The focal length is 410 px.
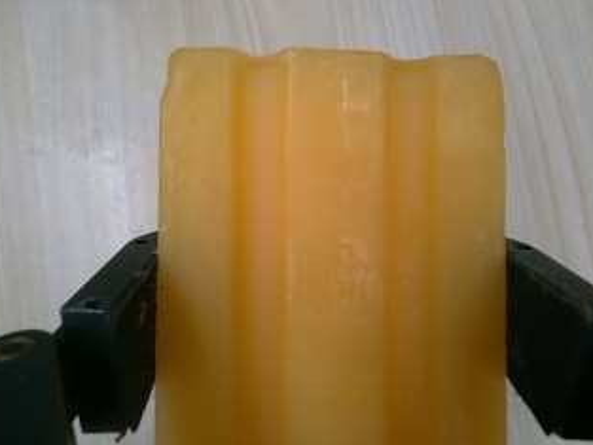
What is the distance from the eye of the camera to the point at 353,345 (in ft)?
0.25

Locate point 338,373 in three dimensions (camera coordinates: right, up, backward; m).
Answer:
(0.008, -0.028, -0.077)

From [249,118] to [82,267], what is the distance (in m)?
0.15

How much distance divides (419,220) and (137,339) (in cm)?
5.7

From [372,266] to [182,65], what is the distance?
0.05m

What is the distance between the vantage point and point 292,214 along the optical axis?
7.8cm

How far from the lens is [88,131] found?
200 mm

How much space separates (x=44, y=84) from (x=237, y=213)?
0.596ft

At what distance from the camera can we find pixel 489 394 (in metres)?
0.08

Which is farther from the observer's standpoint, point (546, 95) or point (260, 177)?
point (546, 95)

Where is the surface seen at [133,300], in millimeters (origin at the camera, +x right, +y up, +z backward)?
(-28, -13, -70)

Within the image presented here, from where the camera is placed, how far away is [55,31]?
20.6cm

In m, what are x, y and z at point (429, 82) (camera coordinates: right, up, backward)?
(0.026, 0.027, -0.081)

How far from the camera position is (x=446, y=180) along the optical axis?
0.08 meters

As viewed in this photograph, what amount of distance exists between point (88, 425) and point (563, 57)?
261 millimetres

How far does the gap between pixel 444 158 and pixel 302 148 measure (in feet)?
0.09

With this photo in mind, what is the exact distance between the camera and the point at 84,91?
20.3cm

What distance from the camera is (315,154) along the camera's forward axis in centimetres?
7.8

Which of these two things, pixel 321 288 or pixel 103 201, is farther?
pixel 103 201

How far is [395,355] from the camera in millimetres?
79
